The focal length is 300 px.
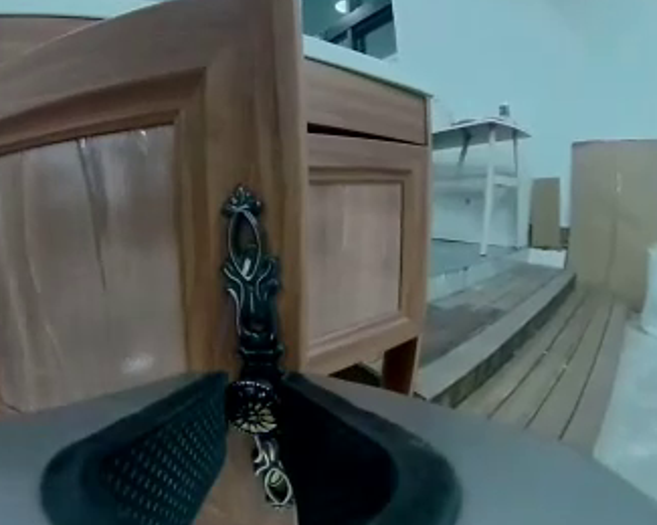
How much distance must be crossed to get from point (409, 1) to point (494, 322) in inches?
117.75

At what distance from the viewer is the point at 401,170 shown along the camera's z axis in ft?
1.264

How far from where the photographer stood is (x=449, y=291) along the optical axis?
1.403 m

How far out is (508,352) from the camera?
3.004ft

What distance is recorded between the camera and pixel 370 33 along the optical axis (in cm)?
322.5

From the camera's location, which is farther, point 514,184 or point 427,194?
point 514,184

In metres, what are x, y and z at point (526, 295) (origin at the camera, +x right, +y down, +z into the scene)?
(0.878, 0.162, 1.298)

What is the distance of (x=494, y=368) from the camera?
0.856m

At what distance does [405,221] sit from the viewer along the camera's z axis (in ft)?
1.337

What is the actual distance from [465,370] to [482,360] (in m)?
0.077

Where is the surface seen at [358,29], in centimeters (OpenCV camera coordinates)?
(52.2, -293.3, 325.3)

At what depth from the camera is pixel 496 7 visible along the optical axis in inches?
71.63

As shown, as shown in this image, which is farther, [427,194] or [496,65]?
[496,65]

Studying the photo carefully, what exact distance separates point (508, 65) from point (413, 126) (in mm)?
2356

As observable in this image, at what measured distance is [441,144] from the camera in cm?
221.7

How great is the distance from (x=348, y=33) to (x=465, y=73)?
6.709ft
